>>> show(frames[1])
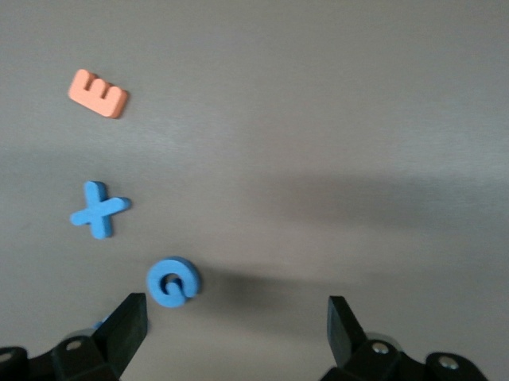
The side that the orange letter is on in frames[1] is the left.
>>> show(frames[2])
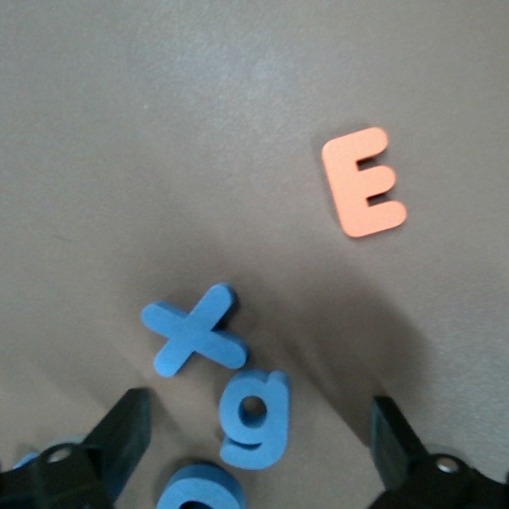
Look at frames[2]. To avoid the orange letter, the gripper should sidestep left.
